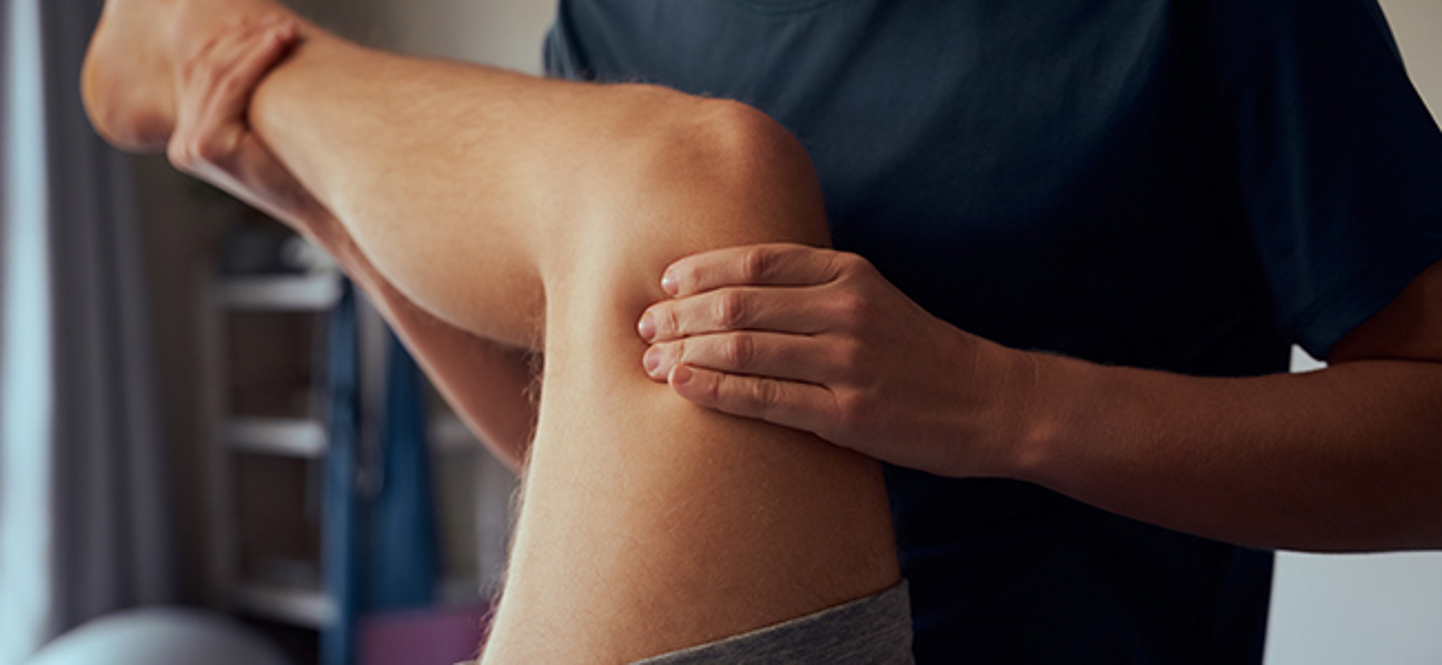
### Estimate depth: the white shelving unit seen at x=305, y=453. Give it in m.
About 2.045 m

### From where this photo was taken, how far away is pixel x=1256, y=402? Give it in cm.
About 54.9 cm

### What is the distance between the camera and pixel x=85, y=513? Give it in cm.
About 184.0 cm

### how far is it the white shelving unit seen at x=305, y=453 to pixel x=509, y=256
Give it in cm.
About 159.7 cm

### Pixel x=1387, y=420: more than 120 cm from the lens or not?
No

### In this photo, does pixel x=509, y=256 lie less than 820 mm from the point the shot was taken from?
Yes

